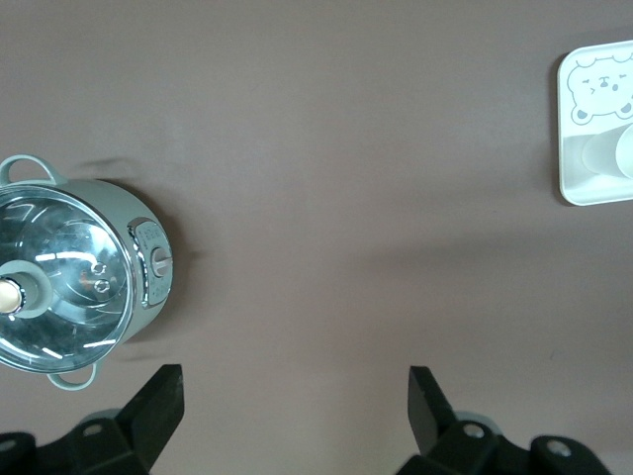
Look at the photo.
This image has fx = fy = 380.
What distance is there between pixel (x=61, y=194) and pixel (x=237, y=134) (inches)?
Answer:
9.6
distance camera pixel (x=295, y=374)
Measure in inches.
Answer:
24.9
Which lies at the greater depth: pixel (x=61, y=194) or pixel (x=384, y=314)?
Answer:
pixel (x=384, y=314)
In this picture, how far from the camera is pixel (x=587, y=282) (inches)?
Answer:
23.5
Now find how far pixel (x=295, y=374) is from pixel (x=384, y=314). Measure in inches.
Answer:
7.0
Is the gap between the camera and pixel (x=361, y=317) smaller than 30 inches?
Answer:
Yes
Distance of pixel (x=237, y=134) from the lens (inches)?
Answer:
22.4
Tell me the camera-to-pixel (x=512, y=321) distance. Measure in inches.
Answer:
24.0
